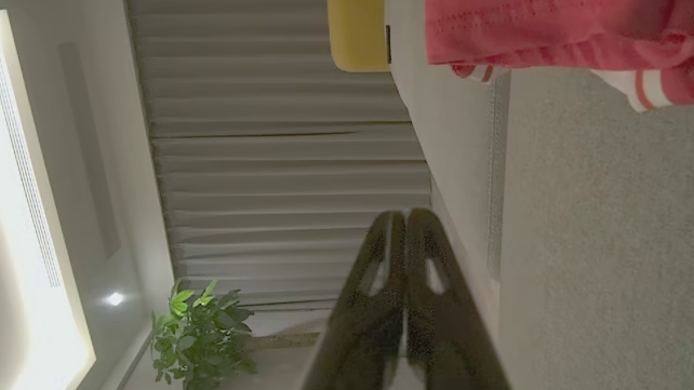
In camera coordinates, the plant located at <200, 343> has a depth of 12.2 ft.
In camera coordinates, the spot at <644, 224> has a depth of 0.6 ft.
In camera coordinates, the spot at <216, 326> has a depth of 12.4 ft.
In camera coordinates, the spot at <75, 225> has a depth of 12.1 ft.
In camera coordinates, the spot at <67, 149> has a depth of 11.8 ft.
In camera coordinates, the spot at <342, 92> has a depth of 13.0 ft.
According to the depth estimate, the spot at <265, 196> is 14.0 ft from the camera.
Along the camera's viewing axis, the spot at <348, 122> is 13.3 ft out.
